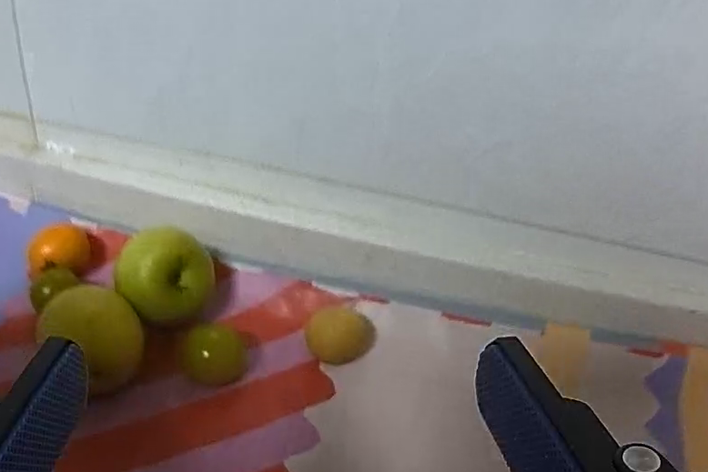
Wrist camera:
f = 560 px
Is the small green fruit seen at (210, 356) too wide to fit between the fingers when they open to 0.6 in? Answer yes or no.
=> Yes.
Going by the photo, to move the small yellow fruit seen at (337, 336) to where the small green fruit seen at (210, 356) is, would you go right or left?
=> Left.
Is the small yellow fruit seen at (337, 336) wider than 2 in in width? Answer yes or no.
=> No.
